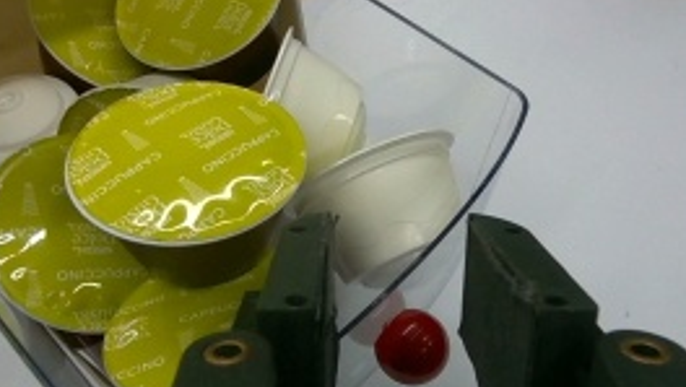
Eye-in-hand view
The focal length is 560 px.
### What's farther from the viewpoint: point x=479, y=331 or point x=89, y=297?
point x=89, y=297

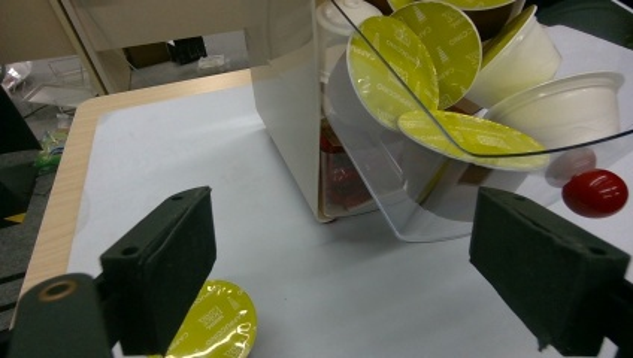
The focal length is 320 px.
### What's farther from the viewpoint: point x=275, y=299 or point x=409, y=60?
point x=275, y=299

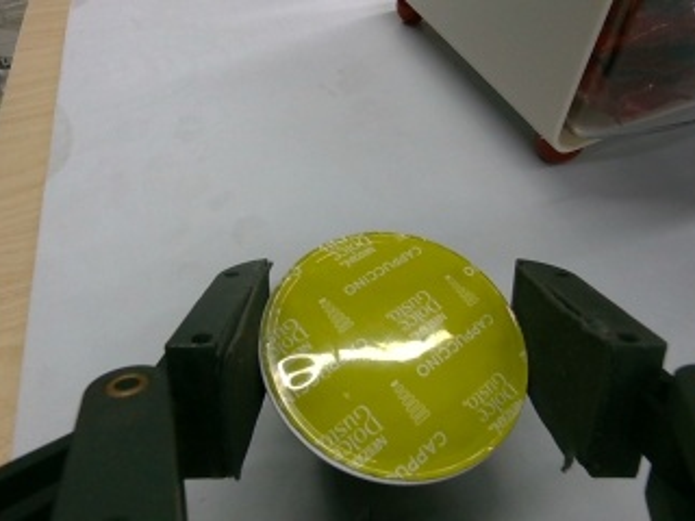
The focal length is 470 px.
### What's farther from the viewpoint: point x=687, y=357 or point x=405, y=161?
point x=405, y=161

